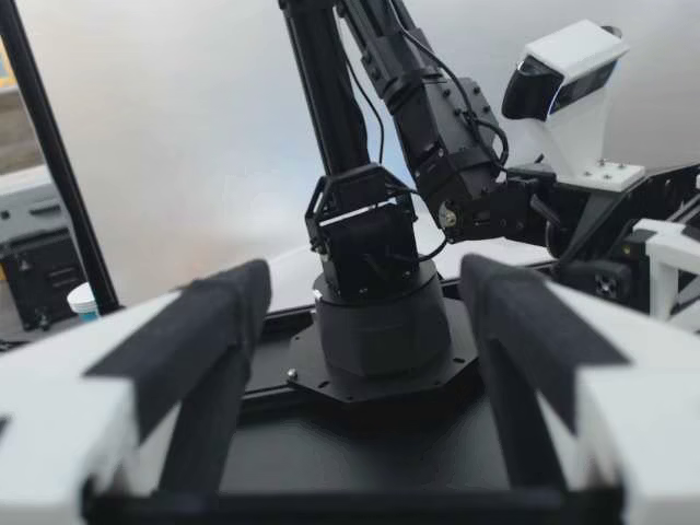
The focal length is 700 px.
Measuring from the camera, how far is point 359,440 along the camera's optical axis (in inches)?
23.73

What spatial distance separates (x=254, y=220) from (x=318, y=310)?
0.764 feet

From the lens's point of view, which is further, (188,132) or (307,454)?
(188,132)

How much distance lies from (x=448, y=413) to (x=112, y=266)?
44.8cm

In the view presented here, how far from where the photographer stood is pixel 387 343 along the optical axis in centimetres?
63.5

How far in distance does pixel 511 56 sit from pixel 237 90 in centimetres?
32.8

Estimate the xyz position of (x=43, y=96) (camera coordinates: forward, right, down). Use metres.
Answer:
(0.740, -0.323, -0.188)

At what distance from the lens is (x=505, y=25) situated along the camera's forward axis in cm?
82.1

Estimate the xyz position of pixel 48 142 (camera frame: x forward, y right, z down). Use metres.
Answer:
(0.745, -0.319, -0.140)

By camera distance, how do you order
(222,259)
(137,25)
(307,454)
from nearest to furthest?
(307,454)
(137,25)
(222,259)

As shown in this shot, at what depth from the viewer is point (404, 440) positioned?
591mm

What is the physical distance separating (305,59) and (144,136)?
319mm

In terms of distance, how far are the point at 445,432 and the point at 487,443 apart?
0.039m

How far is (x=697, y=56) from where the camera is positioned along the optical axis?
788 mm

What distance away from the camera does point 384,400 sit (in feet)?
2.033

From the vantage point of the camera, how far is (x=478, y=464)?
546 millimetres

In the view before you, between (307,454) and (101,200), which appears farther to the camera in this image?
(101,200)

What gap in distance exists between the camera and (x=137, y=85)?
774 mm

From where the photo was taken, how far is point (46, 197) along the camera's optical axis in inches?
121.59

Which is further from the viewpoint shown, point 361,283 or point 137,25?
point 137,25

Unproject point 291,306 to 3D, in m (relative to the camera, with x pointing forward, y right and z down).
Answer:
(0.862, -0.068, 0.042)

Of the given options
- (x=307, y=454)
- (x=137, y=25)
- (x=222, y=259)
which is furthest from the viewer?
(x=222, y=259)

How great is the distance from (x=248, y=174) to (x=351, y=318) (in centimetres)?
28.7
